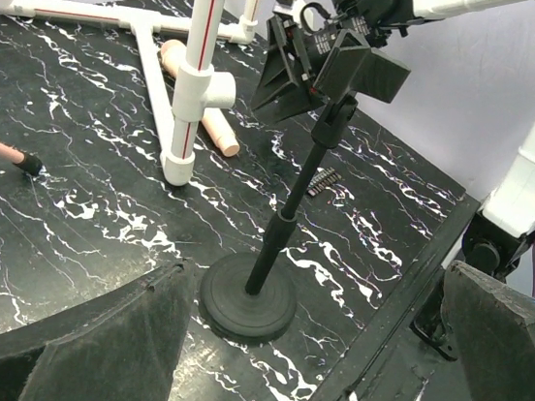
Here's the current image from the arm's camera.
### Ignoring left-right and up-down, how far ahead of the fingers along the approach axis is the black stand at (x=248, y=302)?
137 mm.

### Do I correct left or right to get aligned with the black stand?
Left.

